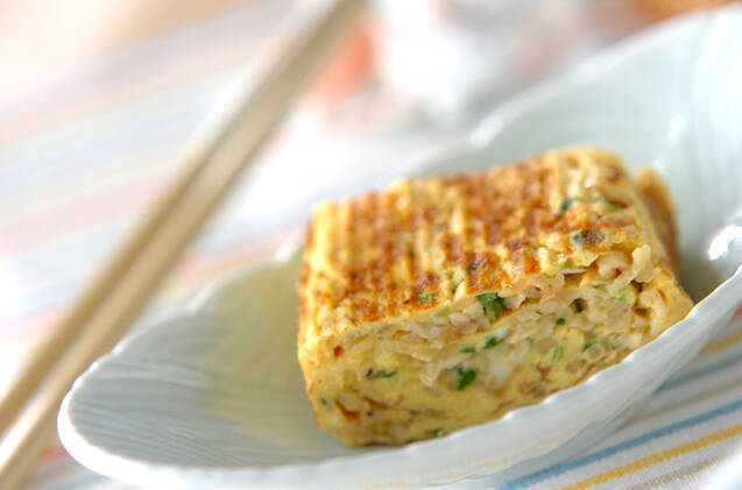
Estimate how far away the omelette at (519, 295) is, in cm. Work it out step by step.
Endpoints: (296, 335), (676, 258)
True size ~ 7.6 cm
Size in the image = sqrt((676 - 296)**2 + (335 - 258)**2) = 388 px
Focal length ~ 2920 px
Depth = focal length * true size / size in the image = 2920 * 7.6 / 388 = 57.2 cm
